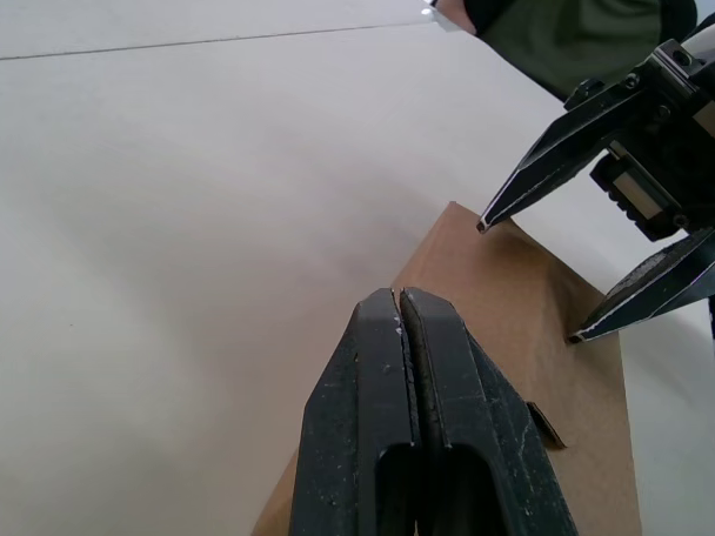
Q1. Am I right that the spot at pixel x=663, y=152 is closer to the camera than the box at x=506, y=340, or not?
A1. No

